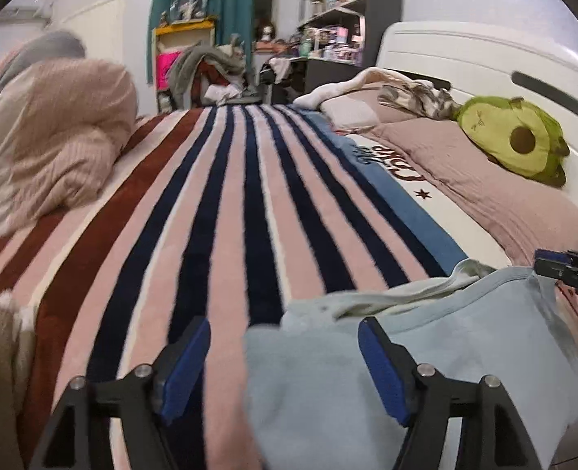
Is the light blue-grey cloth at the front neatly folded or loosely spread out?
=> Loosely spread out
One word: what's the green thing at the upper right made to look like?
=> Avocado
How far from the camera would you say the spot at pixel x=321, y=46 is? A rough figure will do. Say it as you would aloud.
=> One thousand six hundred eighty-six millimetres.
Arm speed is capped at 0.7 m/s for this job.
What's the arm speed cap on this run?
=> The arm speed is capped at 0.7 m/s.
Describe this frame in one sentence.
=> A robot's grippers are at a bed with striped bedding, handling a light blue-grey piece of fabric, with a cluttered desk area in the background.
